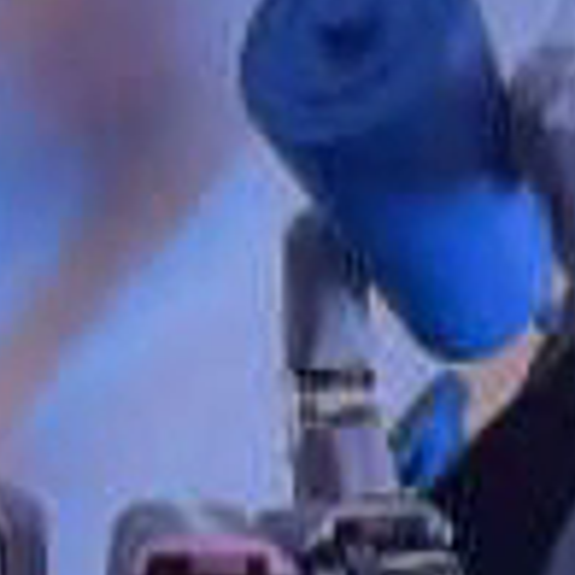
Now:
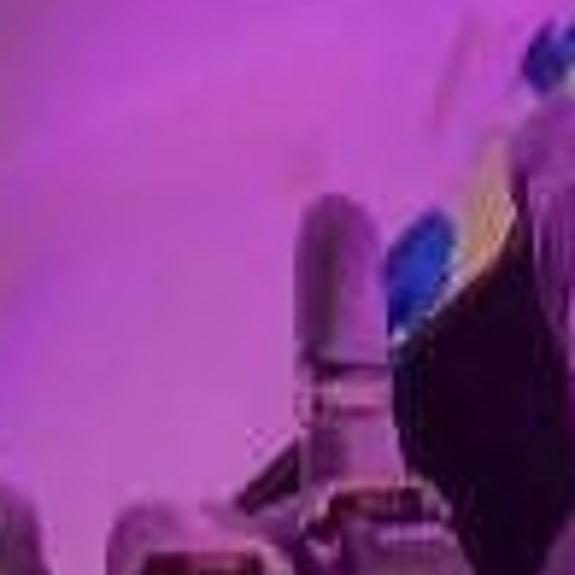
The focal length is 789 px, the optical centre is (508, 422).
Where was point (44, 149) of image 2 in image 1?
[26, 413]
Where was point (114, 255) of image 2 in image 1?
[108, 490]
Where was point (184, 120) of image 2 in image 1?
[175, 359]
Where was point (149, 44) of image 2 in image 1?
[132, 298]
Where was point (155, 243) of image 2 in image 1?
[151, 471]
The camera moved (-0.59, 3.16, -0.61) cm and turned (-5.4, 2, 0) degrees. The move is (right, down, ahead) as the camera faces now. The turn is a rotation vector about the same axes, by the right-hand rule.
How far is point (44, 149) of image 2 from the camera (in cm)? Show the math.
Match in image 1: (26, 413)
Lens distortion: too large to triangulate
Depth ~ 14.8 cm
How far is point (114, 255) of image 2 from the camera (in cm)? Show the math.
Match in image 1: (108, 490)
Lens distortion: too large to triangulate
Depth ~ 19.0 cm
